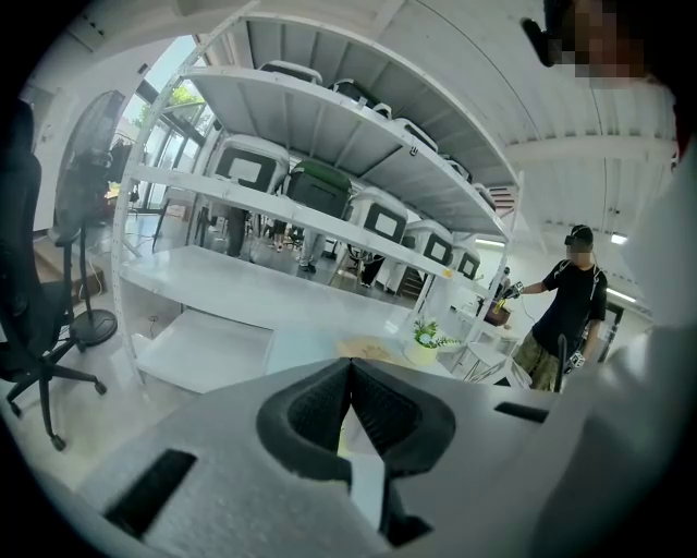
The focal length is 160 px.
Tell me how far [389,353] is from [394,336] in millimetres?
289

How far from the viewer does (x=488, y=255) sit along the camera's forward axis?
390.6 cm

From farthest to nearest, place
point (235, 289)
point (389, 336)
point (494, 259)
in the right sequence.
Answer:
point (494, 259), point (389, 336), point (235, 289)

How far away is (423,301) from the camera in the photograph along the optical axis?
1.52 m

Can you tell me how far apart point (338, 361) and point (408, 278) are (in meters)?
3.91

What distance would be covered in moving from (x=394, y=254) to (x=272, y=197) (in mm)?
458

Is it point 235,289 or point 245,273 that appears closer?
point 235,289

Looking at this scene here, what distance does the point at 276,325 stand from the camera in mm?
509

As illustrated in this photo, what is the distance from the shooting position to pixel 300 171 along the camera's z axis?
0.60m

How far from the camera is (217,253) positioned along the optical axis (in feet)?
3.10

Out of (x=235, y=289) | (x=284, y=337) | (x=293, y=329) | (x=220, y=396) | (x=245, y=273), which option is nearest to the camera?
(x=220, y=396)

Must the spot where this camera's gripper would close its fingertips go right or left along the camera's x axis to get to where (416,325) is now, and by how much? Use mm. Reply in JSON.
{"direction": "right", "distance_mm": 248}

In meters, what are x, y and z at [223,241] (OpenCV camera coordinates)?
(-2.646, -0.753, 2.980)

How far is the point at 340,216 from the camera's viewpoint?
0.73m

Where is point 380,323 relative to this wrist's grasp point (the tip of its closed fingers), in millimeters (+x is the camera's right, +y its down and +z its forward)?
(170, 200, 751)

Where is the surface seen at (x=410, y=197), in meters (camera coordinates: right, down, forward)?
(0.448, -0.568, 1.073)

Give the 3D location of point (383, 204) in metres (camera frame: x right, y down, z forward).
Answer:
(0.172, -0.345, 0.735)

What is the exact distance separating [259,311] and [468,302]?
520.1 cm

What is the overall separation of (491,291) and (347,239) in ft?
3.58

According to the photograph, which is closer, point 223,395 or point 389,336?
point 223,395

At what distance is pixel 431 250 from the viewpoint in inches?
34.05

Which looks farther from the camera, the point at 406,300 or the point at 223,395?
the point at 406,300

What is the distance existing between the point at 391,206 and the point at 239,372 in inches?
34.12

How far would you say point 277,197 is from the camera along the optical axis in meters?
0.44

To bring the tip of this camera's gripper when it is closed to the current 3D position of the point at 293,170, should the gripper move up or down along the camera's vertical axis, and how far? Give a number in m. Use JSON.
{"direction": "up", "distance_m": 0.505}

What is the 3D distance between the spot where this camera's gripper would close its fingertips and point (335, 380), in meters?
0.03

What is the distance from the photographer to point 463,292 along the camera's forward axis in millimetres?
4302
